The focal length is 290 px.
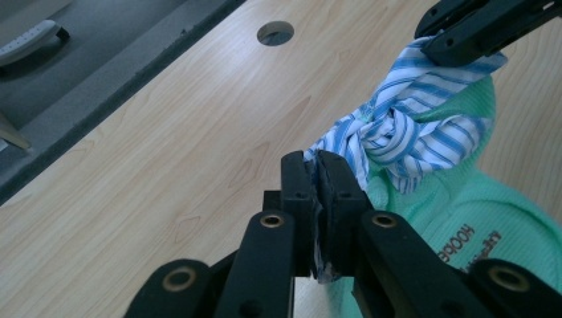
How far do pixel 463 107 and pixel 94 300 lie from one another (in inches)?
12.02

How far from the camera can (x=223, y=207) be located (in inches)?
10.60

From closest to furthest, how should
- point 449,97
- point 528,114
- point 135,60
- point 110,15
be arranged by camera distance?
point 449,97 < point 528,114 < point 135,60 < point 110,15

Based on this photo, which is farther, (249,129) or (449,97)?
(249,129)

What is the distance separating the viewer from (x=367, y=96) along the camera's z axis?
1.008 feet

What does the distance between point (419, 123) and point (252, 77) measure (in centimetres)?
24.8

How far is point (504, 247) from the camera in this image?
212 millimetres

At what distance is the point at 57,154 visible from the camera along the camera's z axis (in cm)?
108.5

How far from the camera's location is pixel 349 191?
7.7 centimetres

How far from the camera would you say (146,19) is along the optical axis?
1346 millimetres

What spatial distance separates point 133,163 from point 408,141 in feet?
0.936

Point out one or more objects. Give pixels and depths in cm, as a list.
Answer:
- knot [391, 126]: 10.6 cm

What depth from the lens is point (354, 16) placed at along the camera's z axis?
370mm

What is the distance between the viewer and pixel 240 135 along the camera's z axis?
1.001 feet

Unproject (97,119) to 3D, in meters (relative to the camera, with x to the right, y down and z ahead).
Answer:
(-0.733, -0.157, 1.139)

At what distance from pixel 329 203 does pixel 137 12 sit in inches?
64.89

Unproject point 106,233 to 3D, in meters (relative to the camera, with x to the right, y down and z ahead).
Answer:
(-0.166, 0.071, 0.272)

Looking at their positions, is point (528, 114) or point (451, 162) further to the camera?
point (528, 114)
